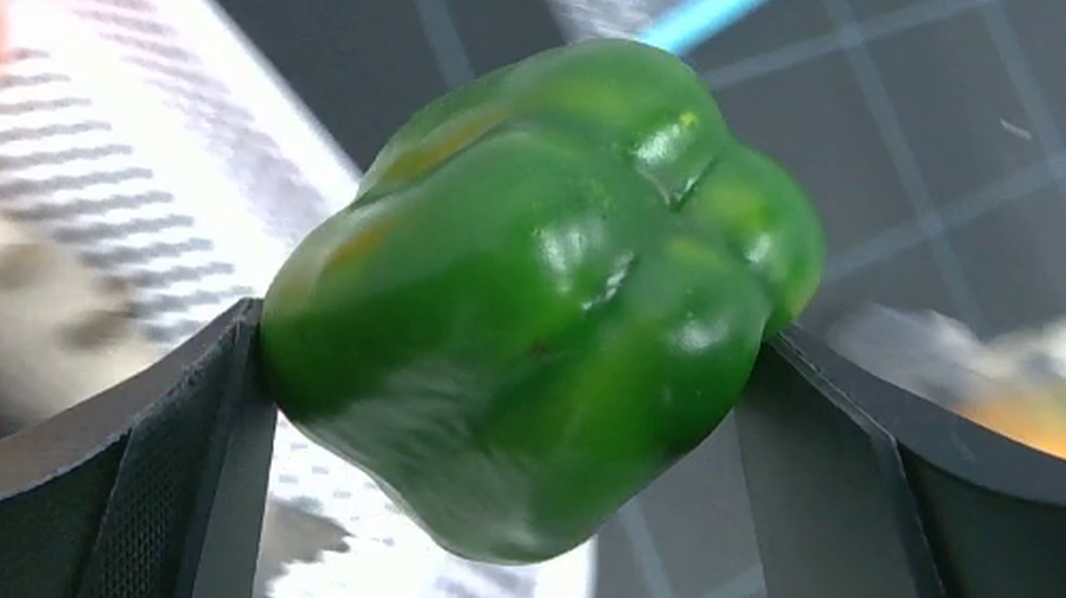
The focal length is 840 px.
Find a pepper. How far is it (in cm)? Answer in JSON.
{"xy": [541, 293], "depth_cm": 9.6}
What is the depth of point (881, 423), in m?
0.091
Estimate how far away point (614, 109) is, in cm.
11.2
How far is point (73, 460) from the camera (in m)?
0.078
